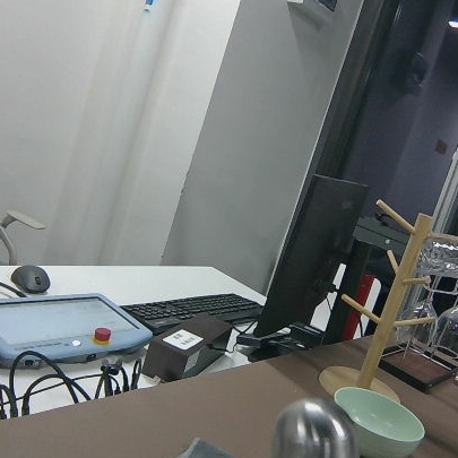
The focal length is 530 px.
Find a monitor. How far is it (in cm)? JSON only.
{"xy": [321, 234], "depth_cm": 108.3}
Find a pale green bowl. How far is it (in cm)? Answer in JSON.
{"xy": [403, 430], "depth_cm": 77.2}
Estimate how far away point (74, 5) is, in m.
2.447
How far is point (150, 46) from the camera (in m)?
2.534
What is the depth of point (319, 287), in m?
1.223
